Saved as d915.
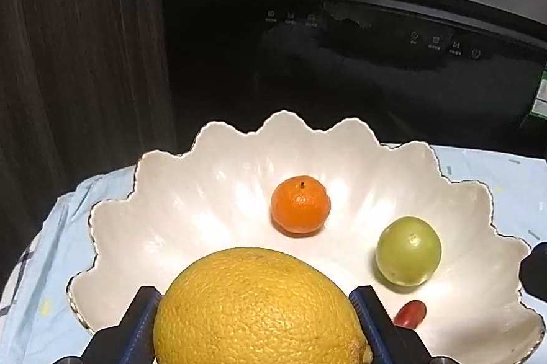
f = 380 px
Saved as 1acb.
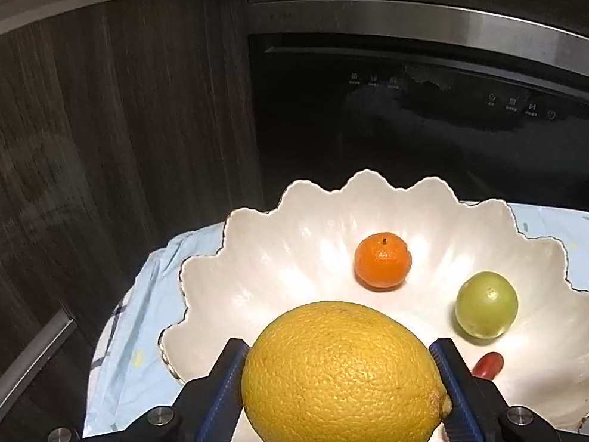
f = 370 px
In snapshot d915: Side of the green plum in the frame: right.
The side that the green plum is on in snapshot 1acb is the right.
